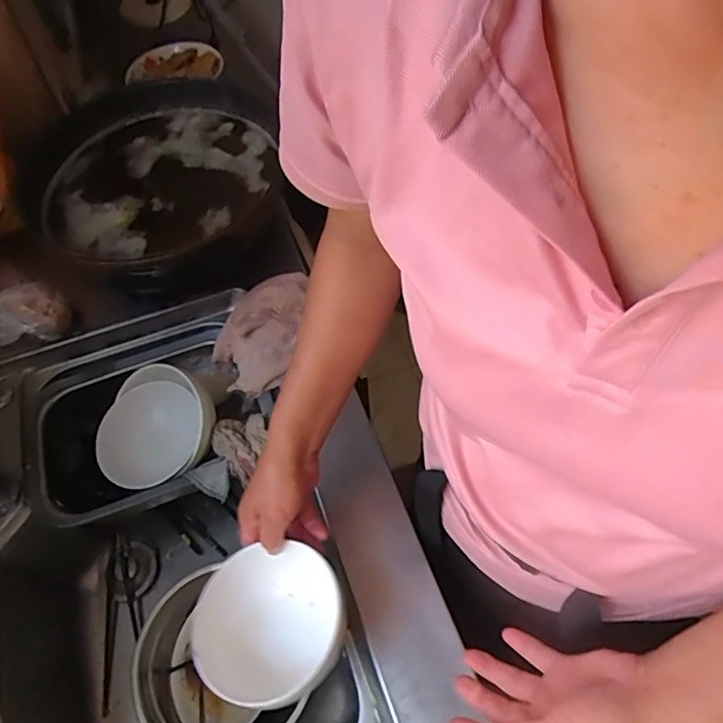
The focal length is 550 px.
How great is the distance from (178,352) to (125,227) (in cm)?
19.7

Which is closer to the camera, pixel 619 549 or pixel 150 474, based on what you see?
pixel 619 549

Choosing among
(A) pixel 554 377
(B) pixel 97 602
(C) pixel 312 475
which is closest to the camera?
(A) pixel 554 377

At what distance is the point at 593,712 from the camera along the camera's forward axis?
34.7 cm

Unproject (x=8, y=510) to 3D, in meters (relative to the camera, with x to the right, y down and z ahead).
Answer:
(-0.439, 0.186, 0.663)

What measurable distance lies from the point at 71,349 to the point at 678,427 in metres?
0.799

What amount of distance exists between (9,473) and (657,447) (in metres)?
0.714

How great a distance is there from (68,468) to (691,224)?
2.444ft

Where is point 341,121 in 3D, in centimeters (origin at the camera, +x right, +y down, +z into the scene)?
(-1.0, -11.9, 27.9)

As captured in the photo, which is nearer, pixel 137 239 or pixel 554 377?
pixel 554 377

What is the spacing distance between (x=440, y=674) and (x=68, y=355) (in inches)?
26.05

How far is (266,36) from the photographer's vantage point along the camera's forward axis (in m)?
1.467

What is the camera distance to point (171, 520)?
0.859 m

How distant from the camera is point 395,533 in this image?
65.8 centimetres

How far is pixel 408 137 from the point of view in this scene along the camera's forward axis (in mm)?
256

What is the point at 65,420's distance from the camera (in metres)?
0.746

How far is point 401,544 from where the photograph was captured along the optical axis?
0.652 metres

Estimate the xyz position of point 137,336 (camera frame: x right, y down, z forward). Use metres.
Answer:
(-0.337, -0.037, 0.819)

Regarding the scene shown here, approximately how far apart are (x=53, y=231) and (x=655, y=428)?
847 millimetres

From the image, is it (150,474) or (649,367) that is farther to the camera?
(150,474)

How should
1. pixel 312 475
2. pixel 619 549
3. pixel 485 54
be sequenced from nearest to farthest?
1. pixel 485 54
2. pixel 619 549
3. pixel 312 475

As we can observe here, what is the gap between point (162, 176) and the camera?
86.7cm

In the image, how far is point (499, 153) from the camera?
186 millimetres
